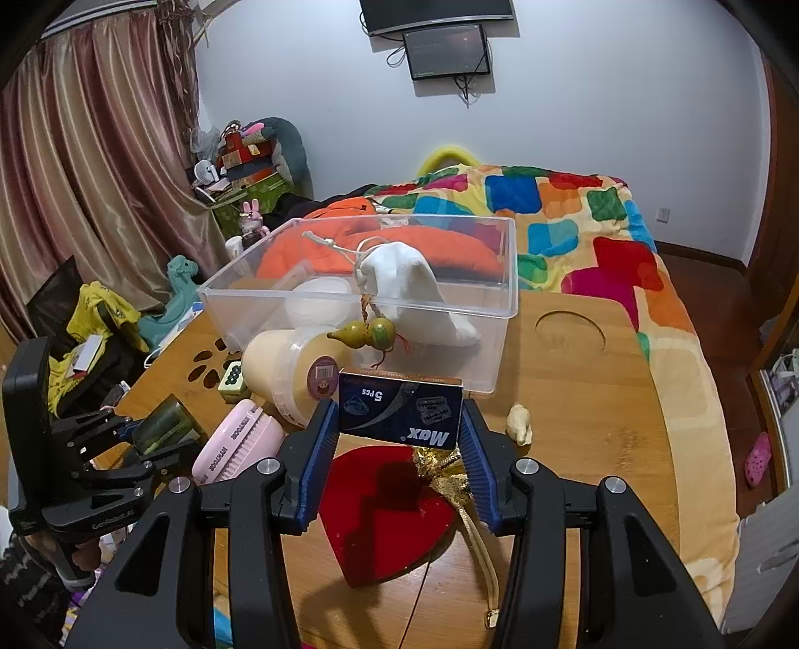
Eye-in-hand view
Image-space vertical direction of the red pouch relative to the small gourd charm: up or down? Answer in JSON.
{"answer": "down"}

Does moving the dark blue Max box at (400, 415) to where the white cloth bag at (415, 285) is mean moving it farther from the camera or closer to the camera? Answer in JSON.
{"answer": "farther"}

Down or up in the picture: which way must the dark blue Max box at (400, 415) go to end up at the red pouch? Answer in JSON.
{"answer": "down"}

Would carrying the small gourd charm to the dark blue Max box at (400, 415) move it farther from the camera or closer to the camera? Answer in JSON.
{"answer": "closer"}

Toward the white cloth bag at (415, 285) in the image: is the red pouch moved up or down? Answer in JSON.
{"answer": "up"}

